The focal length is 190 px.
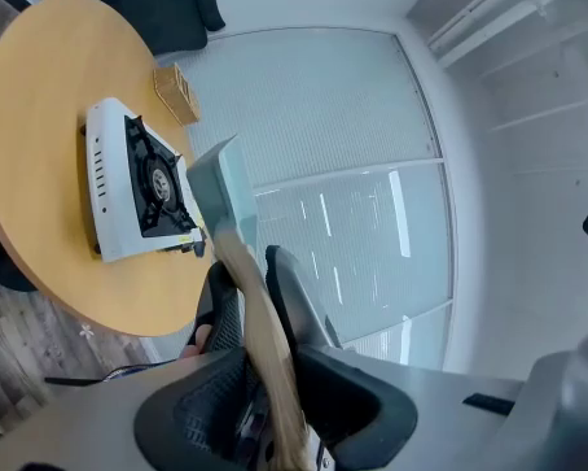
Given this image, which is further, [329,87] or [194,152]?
[329,87]

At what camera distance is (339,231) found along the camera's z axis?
112.5 cm

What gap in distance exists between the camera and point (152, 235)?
26.2 cm

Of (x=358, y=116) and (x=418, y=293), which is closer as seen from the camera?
(x=358, y=116)

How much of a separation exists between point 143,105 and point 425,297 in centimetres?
183.4

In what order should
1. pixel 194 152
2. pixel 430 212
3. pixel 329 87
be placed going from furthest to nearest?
pixel 430 212
pixel 329 87
pixel 194 152

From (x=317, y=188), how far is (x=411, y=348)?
1408mm

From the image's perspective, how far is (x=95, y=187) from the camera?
0.621ft

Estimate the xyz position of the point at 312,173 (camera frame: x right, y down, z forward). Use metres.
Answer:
(0.107, -0.346, 1.076)

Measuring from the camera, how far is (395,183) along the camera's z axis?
1172 mm

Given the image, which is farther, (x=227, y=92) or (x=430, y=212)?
(x=430, y=212)

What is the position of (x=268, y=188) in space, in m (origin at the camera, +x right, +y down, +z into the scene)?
(-0.133, -0.253, 1.039)

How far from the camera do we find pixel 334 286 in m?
1.14

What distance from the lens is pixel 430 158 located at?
1209 millimetres

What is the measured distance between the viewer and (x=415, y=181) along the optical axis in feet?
3.93

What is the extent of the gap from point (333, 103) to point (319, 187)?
0.53 metres

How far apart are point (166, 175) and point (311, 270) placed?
0.91 m

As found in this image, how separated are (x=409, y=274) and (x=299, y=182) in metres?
0.95

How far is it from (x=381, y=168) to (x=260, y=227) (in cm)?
80.8

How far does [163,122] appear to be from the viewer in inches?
21.78

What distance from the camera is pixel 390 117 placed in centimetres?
114.0

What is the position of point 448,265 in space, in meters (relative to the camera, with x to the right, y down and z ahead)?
(1.179, 0.202, 1.300)

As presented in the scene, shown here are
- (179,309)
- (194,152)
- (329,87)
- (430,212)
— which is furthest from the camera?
(430,212)
